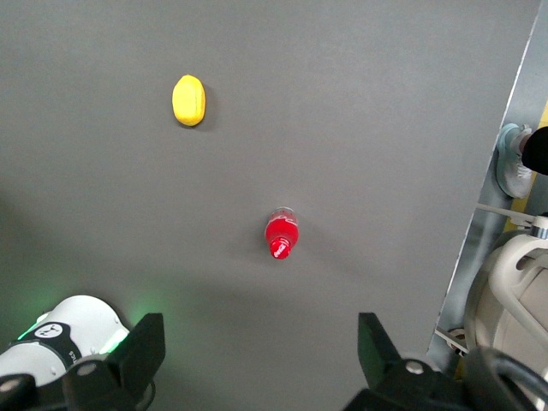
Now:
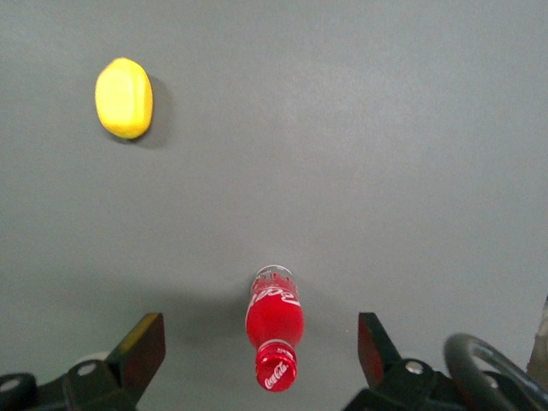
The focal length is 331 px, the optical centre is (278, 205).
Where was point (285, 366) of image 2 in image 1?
[284, 246]
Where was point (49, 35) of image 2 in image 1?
[140, 60]
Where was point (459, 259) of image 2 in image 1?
[407, 204]
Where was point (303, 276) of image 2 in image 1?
[303, 214]
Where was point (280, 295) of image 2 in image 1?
[284, 218]
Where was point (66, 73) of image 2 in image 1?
[151, 83]
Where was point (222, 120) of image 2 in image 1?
[249, 112]
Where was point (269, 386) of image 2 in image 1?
[276, 256]
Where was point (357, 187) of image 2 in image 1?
[338, 156]
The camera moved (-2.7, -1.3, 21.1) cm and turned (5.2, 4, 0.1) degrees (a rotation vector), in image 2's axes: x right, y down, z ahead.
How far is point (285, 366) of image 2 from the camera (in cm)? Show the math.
Match in image 1: (284, 246)
Lens distortion: small
Corrected for the turn = (284, 246) rotated by (-5.2, -4, -0.1) degrees = (261, 277)
Parallax in y = 277 - 366 = -89 px
Pixels from centre = 277 - 205 = 72 px
Depth = (focal length × move down - pixels from centre × move ahead) / parallax = (331 × (-1.3) - 72 × 21.1) / (-89) = (-430.3 - 1519.2) / (-89) = -1949.5 / (-89) = 21.9 cm
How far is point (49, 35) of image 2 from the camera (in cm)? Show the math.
Match in image 1: (140, 60)
Lens distortion: small
Corrected for the turn = (140, 60) rotated by (-5.2, -4, -0.1) degrees = (117, 91)
Parallax in x = 117 - 49 = 68 px
Pixels from centre = 117 - 278 = -161 px
Depth = (focal length × move right - pixels from centre × move ahead) / parallax = (331 × (-2.7) - (-161) × 21.1) / 68 = (-893.7 - (-3397.1)) / 68 = 2503.4 / 68 = 36.8 cm
